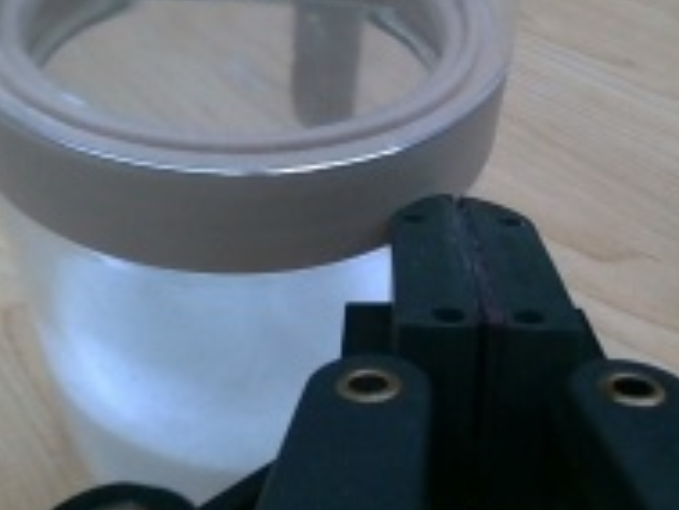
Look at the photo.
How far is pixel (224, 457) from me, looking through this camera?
approx. 0.139 m
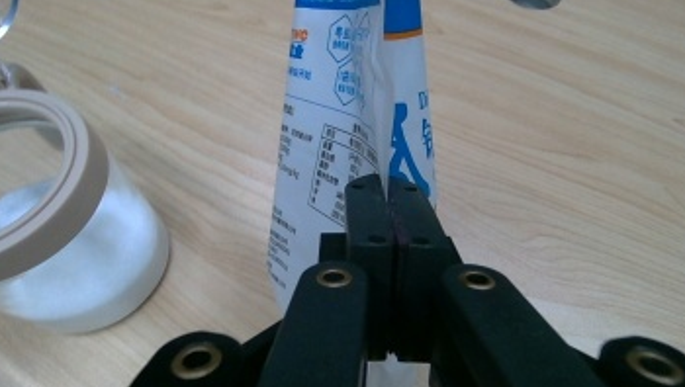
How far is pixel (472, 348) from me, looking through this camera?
approx. 0.061 m
